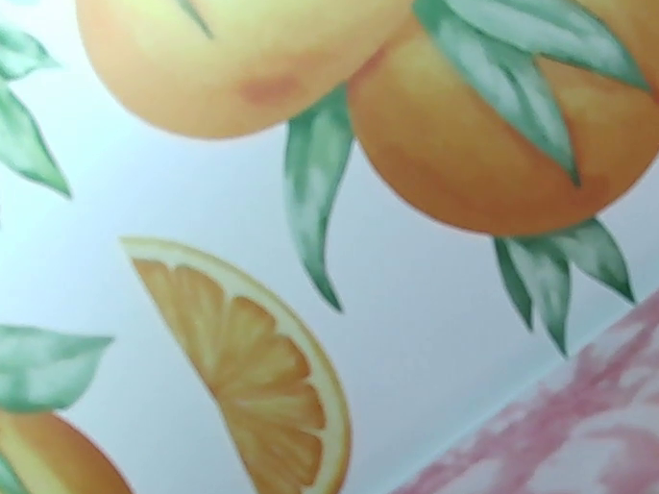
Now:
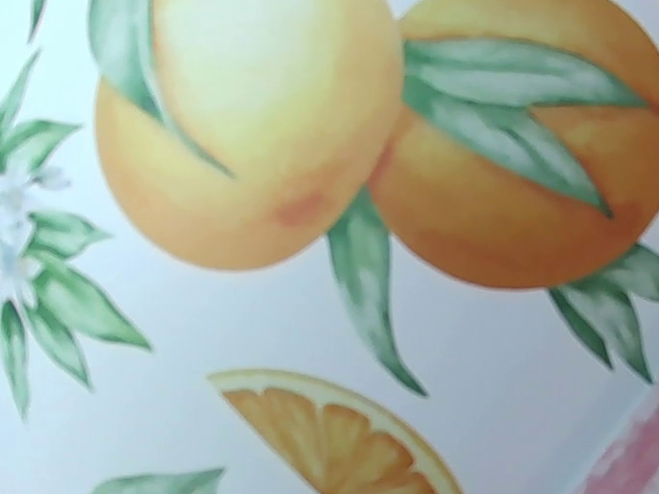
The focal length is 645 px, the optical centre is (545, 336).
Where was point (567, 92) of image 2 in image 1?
[577, 53]
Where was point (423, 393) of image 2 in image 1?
[338, 308]
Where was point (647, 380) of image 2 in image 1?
[562, 351]
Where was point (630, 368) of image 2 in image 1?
[548, 335]
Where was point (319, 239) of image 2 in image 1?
[279, 125]
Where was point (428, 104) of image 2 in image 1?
[437, 20]
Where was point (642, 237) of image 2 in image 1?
[600, 213]
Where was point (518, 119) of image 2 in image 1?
[521, 63]
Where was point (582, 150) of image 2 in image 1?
[572, 113]
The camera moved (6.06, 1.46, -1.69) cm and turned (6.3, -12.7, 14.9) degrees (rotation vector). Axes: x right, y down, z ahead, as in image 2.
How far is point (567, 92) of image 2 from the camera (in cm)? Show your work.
Same point in image 1: (577, 53)
Lens distortion: too large to triangulate
Depth by eye ≈ 49.5 cm
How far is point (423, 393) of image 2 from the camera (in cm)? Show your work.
Same point in image 1: (338, 308)
Lens distortion: too large to triangulate
Depth by eye ≈ 57.9 cm
